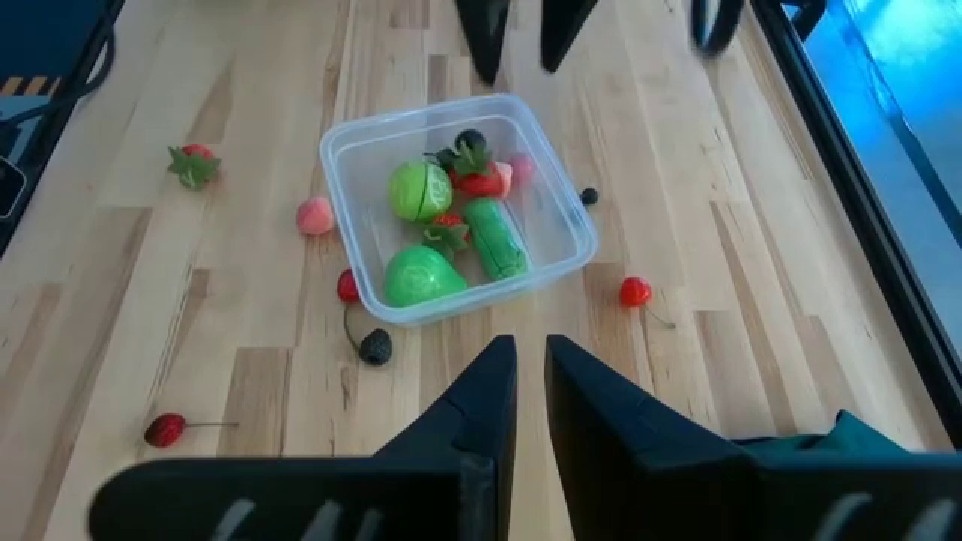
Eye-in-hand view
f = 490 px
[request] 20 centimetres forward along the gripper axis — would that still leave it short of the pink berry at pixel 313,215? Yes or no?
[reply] Yes.
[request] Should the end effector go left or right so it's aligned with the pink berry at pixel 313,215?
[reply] From what I can see, left.
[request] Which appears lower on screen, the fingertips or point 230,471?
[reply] Point 230,471 is lower in the camera image.
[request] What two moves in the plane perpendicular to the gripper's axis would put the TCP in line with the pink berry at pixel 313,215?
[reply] Shift 15.0 centimetres left and 3.9 centimetres down.
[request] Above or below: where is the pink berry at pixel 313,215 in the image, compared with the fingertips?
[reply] In the image, the pink berry at pixel 313,215 is above the fingertips.
